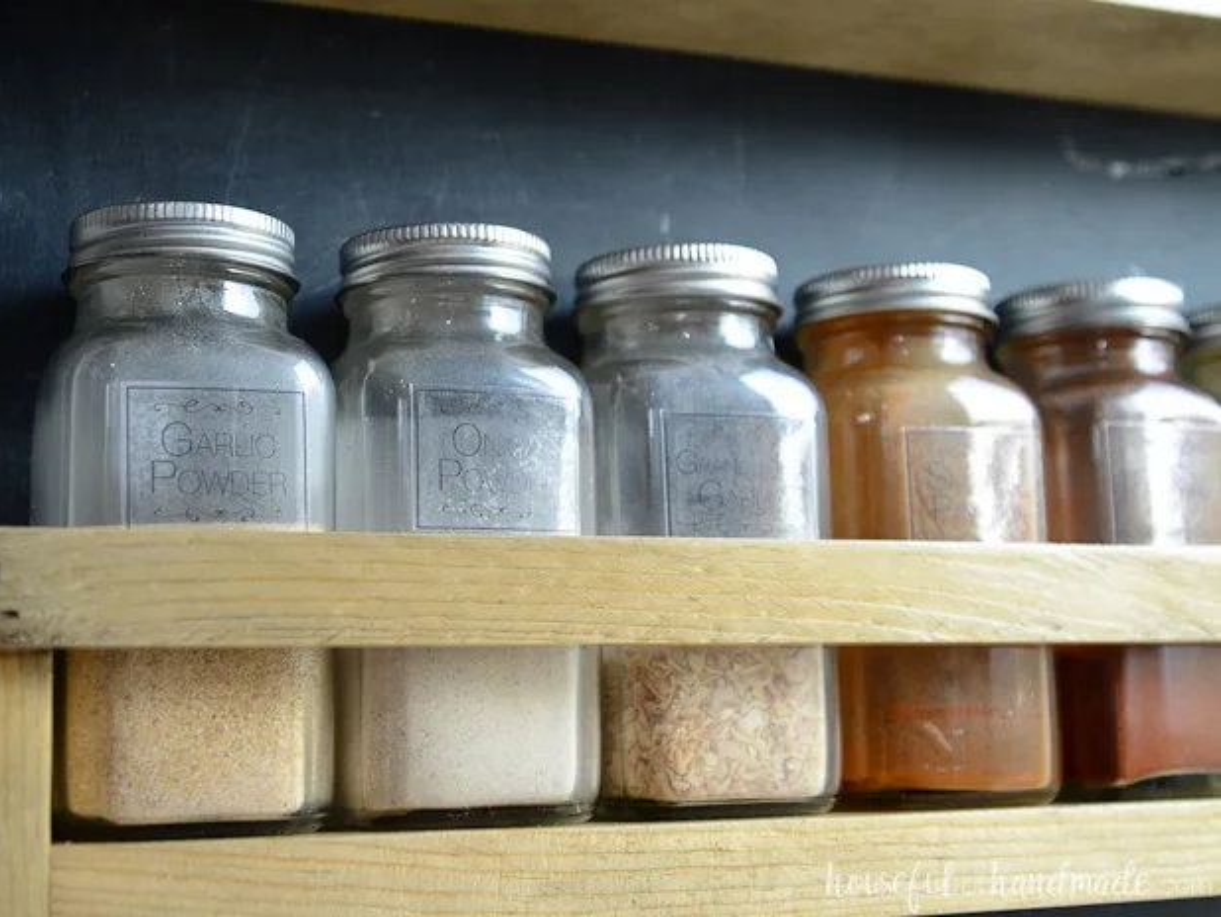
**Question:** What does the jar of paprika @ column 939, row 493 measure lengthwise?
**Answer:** 11.2 cm

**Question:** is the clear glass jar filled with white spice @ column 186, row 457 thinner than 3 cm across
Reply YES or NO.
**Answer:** NO

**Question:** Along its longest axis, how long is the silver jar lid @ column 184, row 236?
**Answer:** 4.4 cm

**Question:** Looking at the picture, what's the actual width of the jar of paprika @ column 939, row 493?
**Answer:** 4.3 cm

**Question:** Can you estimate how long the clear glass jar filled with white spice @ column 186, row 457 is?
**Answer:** 11.6 cm

